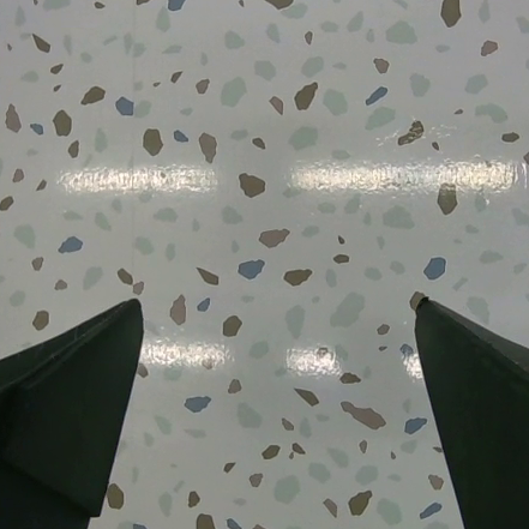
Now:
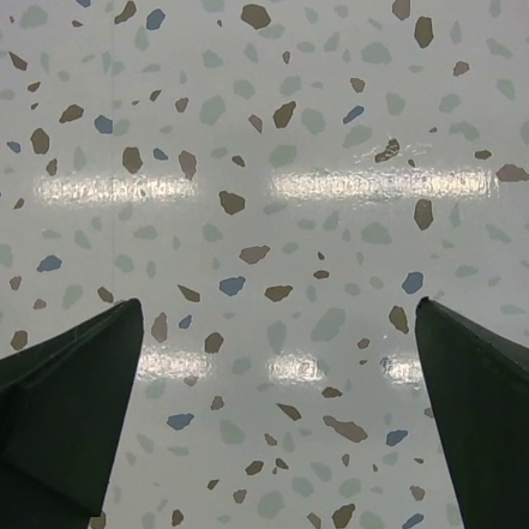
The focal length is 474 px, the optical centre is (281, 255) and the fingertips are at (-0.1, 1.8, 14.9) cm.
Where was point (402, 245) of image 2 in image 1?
[424, 229]
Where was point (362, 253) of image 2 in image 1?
[384, 238]
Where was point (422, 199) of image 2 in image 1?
[446, 183]
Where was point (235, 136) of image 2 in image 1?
[256, 117]
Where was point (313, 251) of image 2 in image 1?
[333, 235]
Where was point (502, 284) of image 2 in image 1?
[527, 271]
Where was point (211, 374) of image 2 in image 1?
[229, 358]
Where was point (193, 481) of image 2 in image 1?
[210, 464]
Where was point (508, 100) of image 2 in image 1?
out of view
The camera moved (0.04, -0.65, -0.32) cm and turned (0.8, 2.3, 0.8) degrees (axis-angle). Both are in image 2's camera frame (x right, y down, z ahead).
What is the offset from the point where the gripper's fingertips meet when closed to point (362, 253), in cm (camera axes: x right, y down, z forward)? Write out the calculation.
Match in image 1: (384, 238)
Lens distortion: small
Without the rotation = (384, 238) rotated by (-0.8, -2.3, -0.8) degrees = (364, 243)
Parallax in y = 243 - 253 = -10 px
Pixels from centre = 243 - 255 = -12 px
Depth = (focal length · move down - pixels from centre · move ahead) / parallax = (474 · (-0.65) - (-12) · (-0.32)) / (-10) = (-308.1 - 3.84) / (-10) = -311.94 / (-10) = 31.2 cm
Right of the camera = (x - centre x) · depth / focal length = (362 - 281) · 31.2 / 474 = 5.3 cm
Down from the camera = (y - centre y) · depth / focal length = (253 - 255) · 31.2 / 474 = -0.1 cm
Offset = (right, down, depth) - fingertips = (5.3, -0.1, 31.2) - (-0.1, 1.8, 14.9) = (5.4, -1.9, 16.3) cm
Between the fingers? no
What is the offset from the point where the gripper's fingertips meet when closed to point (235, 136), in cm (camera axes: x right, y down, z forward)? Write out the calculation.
Match in image 1: (256, 117)
Lens distortion: small, but the point shifts too little to triangulate reliably
Depth by eye ≈ 32.2 cm
Right of the camera = (x - centre x) · depth / focal length = (235 - 281) · 32.2 / 474 = -3.1 cm
Down from the camera = (y - centre y) · depth / focal length = (136 - 255) · 32.2 / 474 = -8.1 cm
Offset = (right, down, depth) - fingertips = (-3.1, -8.1, 32.2) - (-0.1, 1.8, 14.9) = (-3.0, -9.9, 17.3) cm
Between the fingers? no
